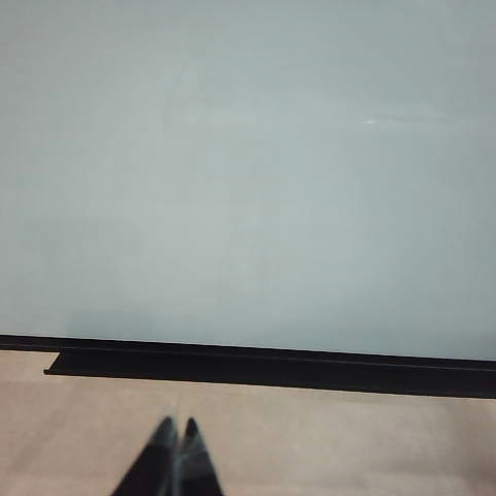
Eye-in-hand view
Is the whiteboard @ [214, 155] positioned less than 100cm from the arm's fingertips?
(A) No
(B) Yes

B

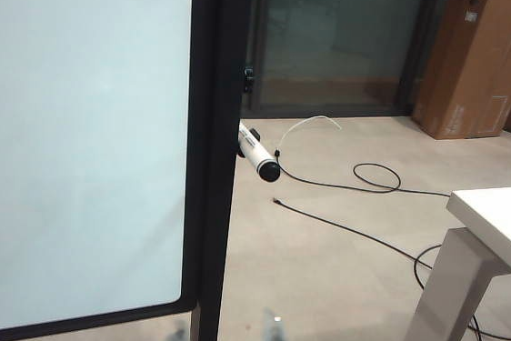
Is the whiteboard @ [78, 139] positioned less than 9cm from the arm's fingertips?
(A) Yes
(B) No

B

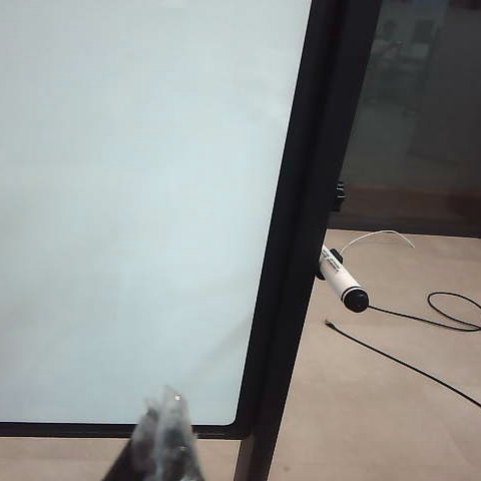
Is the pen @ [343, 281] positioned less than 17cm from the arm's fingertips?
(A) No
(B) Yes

A

